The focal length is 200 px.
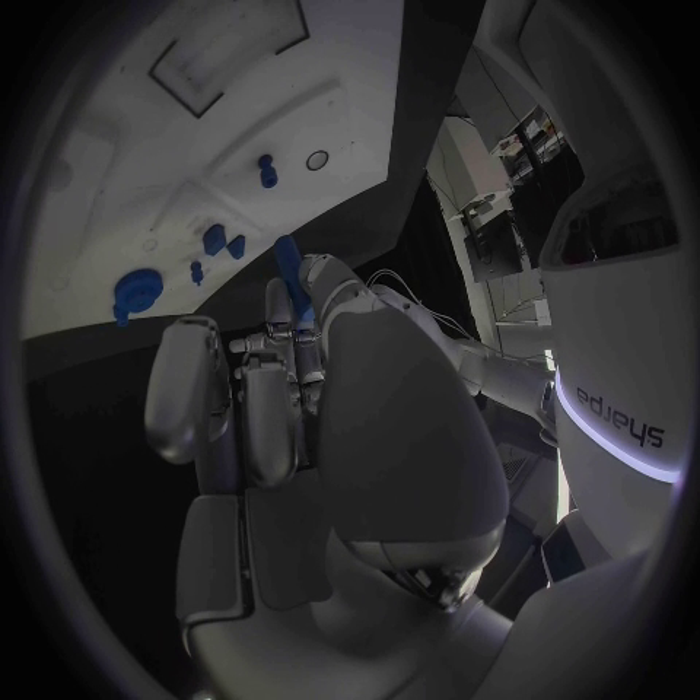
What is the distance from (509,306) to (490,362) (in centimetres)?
285.6

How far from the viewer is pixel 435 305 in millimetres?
1213

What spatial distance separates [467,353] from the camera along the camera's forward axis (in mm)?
450

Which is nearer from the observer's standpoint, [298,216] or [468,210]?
[298,216]

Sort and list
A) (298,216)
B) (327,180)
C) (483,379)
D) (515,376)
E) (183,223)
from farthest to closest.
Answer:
1. (483,379)
2. (515,376)
3. (298,216)
4. (327,180)
5. (183,223)

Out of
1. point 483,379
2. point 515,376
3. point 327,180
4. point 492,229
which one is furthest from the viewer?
point 492,229

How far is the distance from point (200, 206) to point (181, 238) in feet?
0.137

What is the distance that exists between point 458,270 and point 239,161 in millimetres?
1391

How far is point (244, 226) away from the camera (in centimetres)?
18.9

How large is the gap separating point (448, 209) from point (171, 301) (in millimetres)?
1598

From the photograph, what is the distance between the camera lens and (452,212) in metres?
1.170

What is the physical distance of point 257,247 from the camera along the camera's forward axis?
24.4cm

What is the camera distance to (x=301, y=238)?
0.957 feet

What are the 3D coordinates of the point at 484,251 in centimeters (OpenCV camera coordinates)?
(100.5, -56.4, 113.5)

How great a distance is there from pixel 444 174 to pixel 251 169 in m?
1.500

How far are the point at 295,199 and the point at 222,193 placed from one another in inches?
3.37

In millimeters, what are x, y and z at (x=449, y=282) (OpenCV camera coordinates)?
(710, -365, 1191)

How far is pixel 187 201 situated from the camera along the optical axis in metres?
0.115

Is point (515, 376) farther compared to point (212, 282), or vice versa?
point (515, 376)

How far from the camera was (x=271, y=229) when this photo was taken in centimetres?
22.6

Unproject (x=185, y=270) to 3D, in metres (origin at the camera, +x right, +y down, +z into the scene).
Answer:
(-0.202, -0.080, 0.192)

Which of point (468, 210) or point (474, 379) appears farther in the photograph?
point (468, 210)

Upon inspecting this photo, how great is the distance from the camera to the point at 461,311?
1211 mm
